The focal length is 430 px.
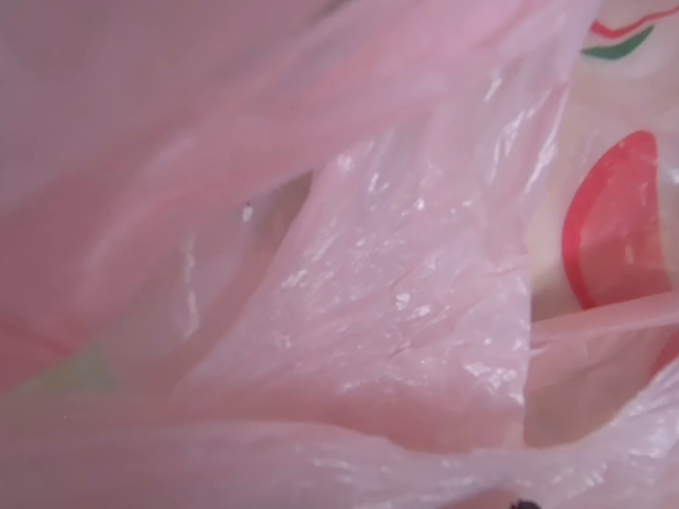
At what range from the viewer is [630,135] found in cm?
11.3

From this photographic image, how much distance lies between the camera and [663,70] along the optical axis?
4.41 inches

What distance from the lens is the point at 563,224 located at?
4.47 inches

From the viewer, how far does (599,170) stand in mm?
114

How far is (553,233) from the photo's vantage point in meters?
0.114

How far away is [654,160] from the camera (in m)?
0.112

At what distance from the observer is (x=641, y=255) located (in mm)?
108
